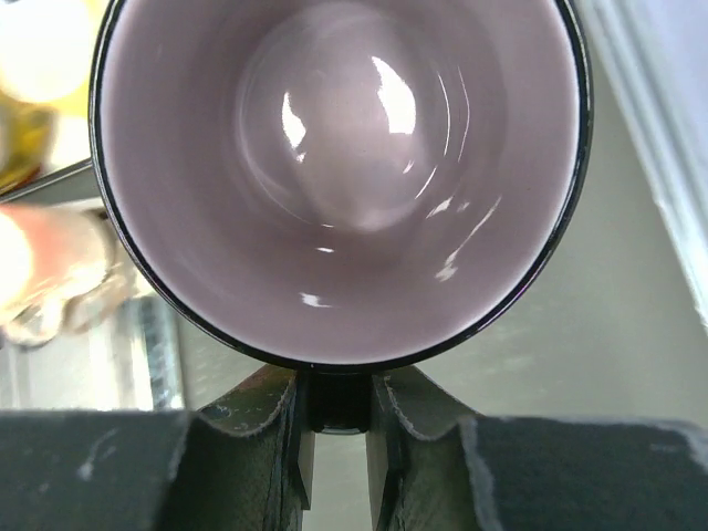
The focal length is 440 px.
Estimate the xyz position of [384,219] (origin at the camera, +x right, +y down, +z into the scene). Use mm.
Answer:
(9, -15, 132)

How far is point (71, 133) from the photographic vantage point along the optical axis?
426 mm

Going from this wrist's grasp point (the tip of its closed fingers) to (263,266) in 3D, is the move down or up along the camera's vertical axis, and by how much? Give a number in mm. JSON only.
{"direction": "up", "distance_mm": 21}

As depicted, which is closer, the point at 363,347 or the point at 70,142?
the point at 363,347

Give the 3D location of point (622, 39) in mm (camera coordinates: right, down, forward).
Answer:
(235, -201, 375)

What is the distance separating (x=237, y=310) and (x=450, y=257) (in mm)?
53

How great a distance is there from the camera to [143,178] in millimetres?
94

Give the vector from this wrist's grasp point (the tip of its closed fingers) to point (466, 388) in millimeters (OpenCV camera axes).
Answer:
(103, 85, 233)

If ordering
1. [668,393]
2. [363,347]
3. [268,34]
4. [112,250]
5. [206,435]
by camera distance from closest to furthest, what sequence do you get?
[206,435]
[363,347]
[268,34]
[668,393]
[112,250]

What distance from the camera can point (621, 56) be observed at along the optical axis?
14.75 inches

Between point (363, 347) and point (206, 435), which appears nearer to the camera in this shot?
point (206, 435)

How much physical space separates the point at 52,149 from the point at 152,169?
16.96 inches

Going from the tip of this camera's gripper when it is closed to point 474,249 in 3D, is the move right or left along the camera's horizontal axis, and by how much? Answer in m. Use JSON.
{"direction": "right", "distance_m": 0.033}

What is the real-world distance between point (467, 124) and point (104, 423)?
4.31 inches

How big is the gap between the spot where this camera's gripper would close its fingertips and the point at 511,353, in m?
0.274

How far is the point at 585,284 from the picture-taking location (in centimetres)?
37.2

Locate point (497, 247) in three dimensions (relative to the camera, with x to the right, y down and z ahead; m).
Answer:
(0.033, -0.005, 0.099)

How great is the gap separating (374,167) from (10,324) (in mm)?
479

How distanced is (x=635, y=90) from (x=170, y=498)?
46.2 cm

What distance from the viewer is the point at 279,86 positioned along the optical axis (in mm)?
125

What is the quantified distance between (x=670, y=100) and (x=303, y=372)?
1.394 feet

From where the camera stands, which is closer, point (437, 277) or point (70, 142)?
point (437, 277)

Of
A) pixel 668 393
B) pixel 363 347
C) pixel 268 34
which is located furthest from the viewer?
pixel 668 393

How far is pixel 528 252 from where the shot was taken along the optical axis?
91 millimetres

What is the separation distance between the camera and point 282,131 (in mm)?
128

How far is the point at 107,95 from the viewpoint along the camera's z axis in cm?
8.4

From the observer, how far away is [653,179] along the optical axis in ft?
1.209
